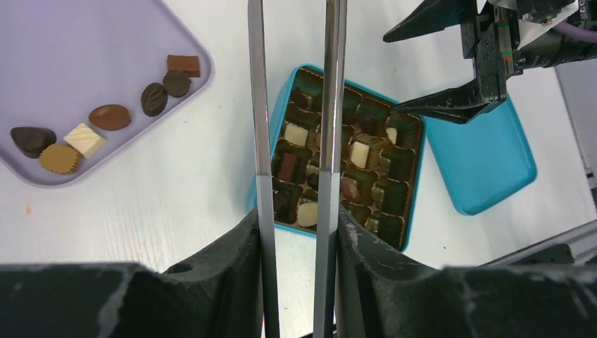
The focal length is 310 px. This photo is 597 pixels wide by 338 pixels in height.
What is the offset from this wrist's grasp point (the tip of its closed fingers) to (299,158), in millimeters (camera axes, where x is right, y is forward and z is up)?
(-3, 199, 32)

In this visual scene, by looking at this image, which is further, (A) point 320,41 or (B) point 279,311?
(A) point 320,41

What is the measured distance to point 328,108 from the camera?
0.340 ft

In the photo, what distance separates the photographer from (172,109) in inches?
12.86

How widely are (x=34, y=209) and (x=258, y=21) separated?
312 millimetres

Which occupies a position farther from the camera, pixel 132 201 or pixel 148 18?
pixel 148 18

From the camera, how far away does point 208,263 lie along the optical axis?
7.8 cm

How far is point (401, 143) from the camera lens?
37.9 centimetres

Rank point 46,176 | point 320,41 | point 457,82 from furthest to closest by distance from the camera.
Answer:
point 457,82, point 320,41, point 46,176

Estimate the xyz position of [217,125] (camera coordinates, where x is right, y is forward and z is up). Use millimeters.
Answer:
(-99, 354, 52)

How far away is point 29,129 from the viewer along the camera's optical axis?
278mm

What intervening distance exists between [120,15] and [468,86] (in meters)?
0.36

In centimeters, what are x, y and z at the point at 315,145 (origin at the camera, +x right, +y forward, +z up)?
(1.4, 35.6, 2.9)

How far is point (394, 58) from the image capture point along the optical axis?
0.45 m

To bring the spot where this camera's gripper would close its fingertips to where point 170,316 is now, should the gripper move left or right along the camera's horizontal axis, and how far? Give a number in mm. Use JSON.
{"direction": "left", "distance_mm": 17}

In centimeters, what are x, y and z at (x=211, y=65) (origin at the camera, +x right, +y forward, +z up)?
(-10.9, 35.9, 12.4)

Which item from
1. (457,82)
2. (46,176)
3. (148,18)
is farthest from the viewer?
(457,82)

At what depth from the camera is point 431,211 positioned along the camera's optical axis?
435 mm

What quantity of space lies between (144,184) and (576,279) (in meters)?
0.35

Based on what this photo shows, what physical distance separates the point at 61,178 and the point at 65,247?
0.07 metres

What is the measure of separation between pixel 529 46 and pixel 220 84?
305 millimetres

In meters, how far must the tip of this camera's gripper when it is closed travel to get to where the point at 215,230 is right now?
0.21

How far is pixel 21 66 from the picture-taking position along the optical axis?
0.30m

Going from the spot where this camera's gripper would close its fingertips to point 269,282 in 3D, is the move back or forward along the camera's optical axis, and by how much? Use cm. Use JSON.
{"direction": "back", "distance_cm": 4.0}

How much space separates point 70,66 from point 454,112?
0.39 m

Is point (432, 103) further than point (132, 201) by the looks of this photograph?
No

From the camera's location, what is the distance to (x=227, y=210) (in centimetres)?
34.3
